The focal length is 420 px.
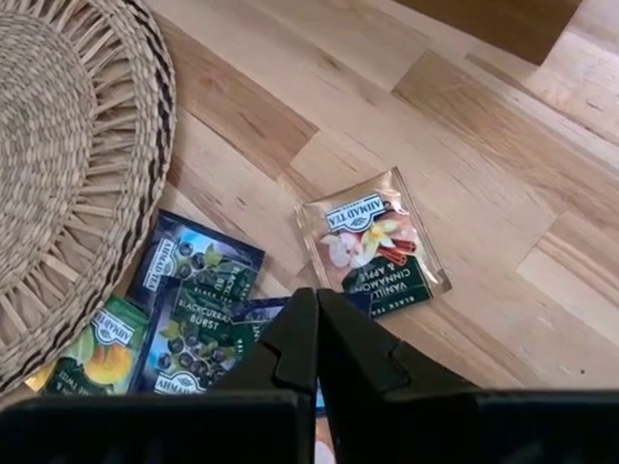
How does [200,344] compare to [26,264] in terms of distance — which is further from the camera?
[26,264]

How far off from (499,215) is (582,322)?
0.066 metres

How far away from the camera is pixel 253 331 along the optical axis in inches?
9.12

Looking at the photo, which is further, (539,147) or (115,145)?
(115,145)

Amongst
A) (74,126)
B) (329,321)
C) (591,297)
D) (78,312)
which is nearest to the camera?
(329,321)

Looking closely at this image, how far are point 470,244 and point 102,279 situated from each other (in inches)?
8.62

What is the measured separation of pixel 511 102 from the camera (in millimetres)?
249

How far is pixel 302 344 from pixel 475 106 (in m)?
0.224

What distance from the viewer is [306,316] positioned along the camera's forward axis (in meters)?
0.086

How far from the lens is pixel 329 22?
11.03 inches

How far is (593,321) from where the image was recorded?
0.706 feet

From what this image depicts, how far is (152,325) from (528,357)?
0.203m

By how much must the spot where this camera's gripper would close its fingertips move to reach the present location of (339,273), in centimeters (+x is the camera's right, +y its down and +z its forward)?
(1.3, 0.5, 12.9)

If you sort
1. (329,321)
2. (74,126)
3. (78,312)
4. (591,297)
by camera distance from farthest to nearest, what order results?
(74,126) → (78,312) → (591,297) → (329,321)

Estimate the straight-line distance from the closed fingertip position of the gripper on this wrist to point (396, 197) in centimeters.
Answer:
14.7

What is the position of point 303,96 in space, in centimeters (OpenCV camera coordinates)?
(-0.4, -8.7, 27.0)

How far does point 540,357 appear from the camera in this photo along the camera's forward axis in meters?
0.215

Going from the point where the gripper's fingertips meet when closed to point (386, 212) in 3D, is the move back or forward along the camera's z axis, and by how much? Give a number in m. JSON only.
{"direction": "forward", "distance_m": 0.132}

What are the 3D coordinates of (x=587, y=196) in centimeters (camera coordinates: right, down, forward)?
(14.7, -1.9, 23.0)

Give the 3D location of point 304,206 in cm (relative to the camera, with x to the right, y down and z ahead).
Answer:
(-0.3, -1.5, 25.1)

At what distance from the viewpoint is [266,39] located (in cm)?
28.5

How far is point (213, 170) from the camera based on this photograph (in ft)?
0.879

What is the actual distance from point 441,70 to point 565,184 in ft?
0.317

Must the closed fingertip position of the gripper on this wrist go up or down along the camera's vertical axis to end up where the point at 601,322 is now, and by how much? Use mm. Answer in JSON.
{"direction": "down", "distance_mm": 26}

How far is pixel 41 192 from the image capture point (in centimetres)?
28.0

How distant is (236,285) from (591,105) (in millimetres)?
223

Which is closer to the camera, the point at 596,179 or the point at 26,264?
the point at 596,179
